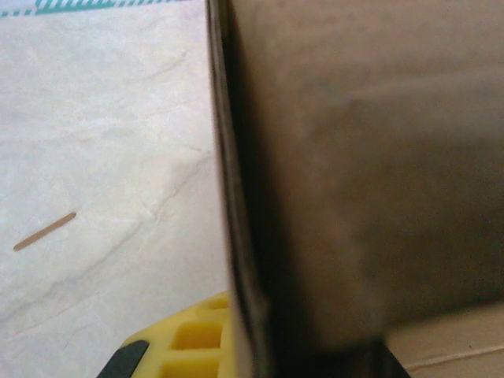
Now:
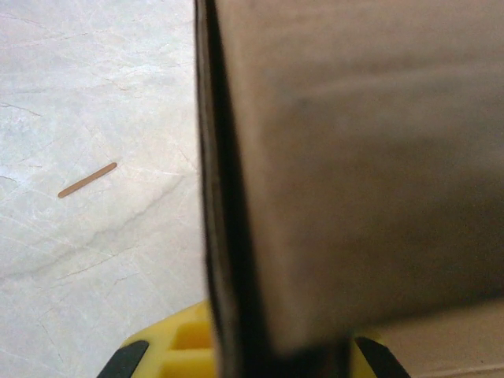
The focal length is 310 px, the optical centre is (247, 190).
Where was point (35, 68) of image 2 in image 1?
out of view
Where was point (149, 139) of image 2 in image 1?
[108, 188]
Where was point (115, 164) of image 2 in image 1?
[74, 213]
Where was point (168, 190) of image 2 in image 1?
[127, 237]
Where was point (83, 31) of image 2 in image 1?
[43, 86]
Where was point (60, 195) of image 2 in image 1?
[15, 248]
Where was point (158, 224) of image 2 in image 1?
[118, 270]
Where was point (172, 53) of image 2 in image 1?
[130, 106]
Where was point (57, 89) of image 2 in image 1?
[14, 142]
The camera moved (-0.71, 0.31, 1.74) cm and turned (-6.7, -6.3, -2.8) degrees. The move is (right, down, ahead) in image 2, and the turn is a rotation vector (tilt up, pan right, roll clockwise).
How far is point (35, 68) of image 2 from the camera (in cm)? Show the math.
Same point in image 1: out of view, so can't triangulate
Depth by eye ≈ 24.9 cm
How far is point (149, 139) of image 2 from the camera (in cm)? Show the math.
Same point in image 1: (108, 188)
Lens distortion: small
With the camera's turn undone = (108, 188) rotated by (6.7, 6.3, 2.8) degrees = (147, 147)
Parallax in y = 147 - 139 = 8 px, too small to triangulate
Depth by eye ≈ 21.3 cm
